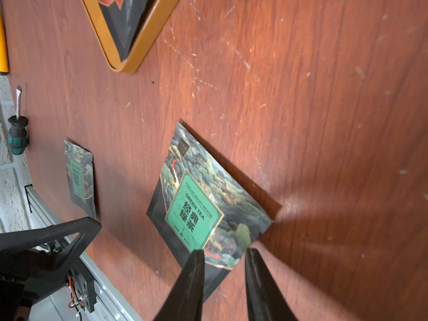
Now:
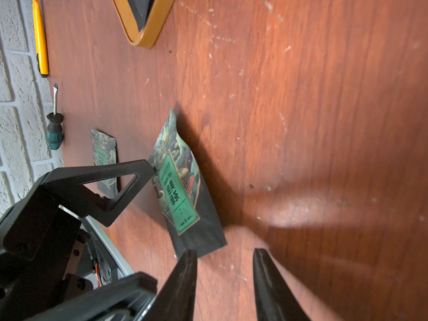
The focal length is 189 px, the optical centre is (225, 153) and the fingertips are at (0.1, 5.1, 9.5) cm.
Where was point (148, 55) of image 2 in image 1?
[130, 80]
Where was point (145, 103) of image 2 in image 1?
[126, 125]
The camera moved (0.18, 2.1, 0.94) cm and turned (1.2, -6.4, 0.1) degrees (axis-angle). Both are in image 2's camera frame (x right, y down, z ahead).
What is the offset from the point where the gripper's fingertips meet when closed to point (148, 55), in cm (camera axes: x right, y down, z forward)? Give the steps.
In image 1: (130, 80)
Lens distortion: small
With the camera's turn undone = (130, 80) rotated by (-1.2, 6.4, -0.1) degrees = (156, 88)
Disparity in y = 88 - 55 = 33 px
Pixels from centre = 88 - 153 = -65 px
Depth = (focal length × move down - pixels from centre × move ahead) / disparity = (189 × 2.1 - (-65) × 0.94) / 33 = (396.9 - (-61.1)) / 33 = 458 / 33 = 13.9 cm
Right of the camera ≈ -5.6 cm
Down from the camera ≈ -6.8 cm
Offset = (right, down, depth) - fingertips = (-5.6, -6.8, 13.9) - (0.1, 5.1, 9.5) = (-5.7, -11.9, 4.4) cm
Would closing now pinch that exact spot? no
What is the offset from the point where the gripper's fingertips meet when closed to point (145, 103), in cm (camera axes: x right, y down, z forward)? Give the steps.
In image 1: (126, 125)
Lens distortion: small
With the camera's turn undone = (126, 125) rotated by (-1.2, 6.4, -0.1) degrees = (152, 130)
Disparity in y = 130 - 103 = 27 px
Pixels from centre = 130 - 153 = -23 px
Depth = (focal length × move down - pixels from centre × move ahead) / disparity = (189 × 2.1 - (-23) × 0.94) / 27 = (396.9 - (-21.62)) / 27 = 418.52 / 27 = 15.5 cm
Right of the camera ≈ -6.6 cm
Down from the camera ≈ -3.9 cm
Offset = (right, down, depth) - fingertips = (-6.6, -3.9, 15.5) - (0.1, 5.1, 9.5) = (-6.7, -9.0, 6.0) cm
Would closing now pinch that exact spot? no
